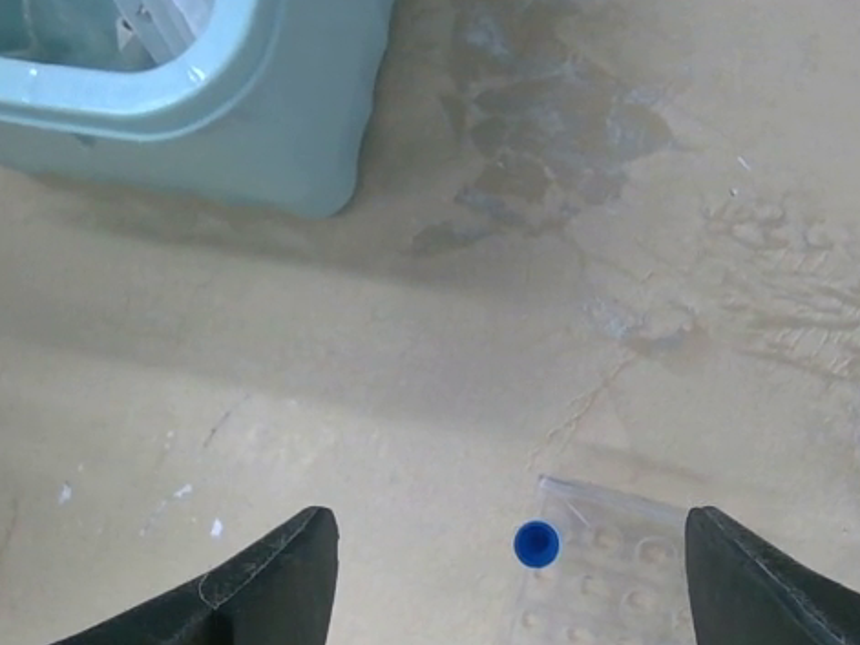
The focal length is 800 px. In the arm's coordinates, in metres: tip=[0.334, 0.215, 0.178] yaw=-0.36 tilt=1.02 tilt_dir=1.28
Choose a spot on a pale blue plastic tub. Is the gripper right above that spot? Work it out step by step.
Pale blue plastic tub: at (280, 95)
Spot straight below the gripper: (547, 529)
Offset right in the image ~ -0.075 m
Offset up in the image ~ 0.126 m
Image right, in the arm's axes = (cos(yaw), sin(yaw)) = (cos(-0.36), sin(-0.36)) = (0.936, -0.352)
Image up, in the arm's axes = (-sin(yaw), cos(yaw)) = (0.352, 0.936)
Move = offset right * image right + offset up * image up = -0.075 * (0.936, -0.352) + 0.126 * (0.352, 0.936) = (-0.026, 0.144) m
New position = tip + move = (0.334, 0.215) + (-0.026, 0.144) = (0.308, 0.359) m
Distance to move = sqrt((-0.026)**2 + 0.144**2) = 0.146 m
Lined up (within 0.02 m)? 0.146 >= 0.02, so no
